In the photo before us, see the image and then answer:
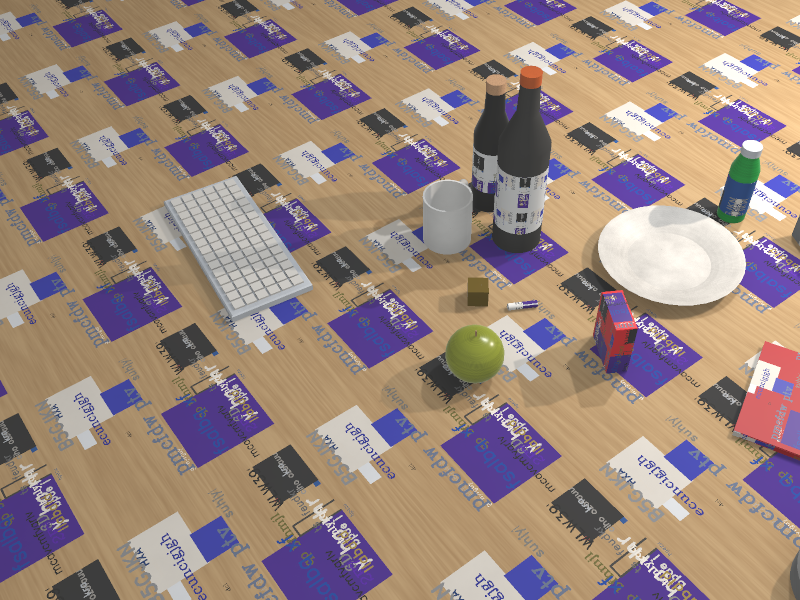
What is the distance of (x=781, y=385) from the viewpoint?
1.202m

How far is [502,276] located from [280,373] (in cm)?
37.0

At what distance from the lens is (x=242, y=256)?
138.7cm

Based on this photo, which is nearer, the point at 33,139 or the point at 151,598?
the point at 151,598

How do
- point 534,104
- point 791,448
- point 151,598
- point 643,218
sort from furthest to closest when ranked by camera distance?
point 643,218 > point 534,104 > point 791,448 > point 151,598

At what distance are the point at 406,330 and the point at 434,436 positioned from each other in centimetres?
18.8

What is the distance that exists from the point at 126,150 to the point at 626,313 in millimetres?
937

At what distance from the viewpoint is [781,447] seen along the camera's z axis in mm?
1135

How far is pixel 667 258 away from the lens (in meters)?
1.379

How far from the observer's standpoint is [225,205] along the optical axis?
1475 millimetres

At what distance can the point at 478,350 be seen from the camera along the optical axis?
117.8 centimetres

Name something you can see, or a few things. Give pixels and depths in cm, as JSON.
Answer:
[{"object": "bottle", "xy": [740, 183], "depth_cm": 137.9}, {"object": "plate", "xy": [671, 255], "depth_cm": 138.4}]

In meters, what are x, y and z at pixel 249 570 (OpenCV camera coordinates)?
(-0.176, 0.315, 1.048)

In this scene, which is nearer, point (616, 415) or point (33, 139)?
point (616, 415)

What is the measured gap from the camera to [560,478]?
3.682ft

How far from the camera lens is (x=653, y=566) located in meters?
1.039

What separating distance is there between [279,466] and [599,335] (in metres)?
0.471

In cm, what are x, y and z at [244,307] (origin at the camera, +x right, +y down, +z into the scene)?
(-22.8, 1.1, 131.7)
